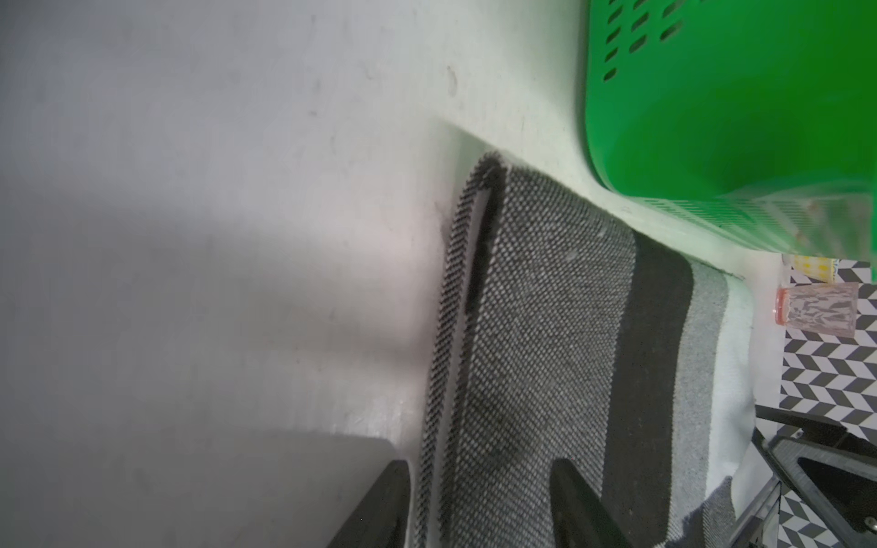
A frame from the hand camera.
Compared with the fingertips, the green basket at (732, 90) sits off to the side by 3.4 inches to the right.
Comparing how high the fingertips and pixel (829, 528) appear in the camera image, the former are higher.
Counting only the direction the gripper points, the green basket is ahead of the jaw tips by 1.9 inches.
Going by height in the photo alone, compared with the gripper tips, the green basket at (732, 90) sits higher.
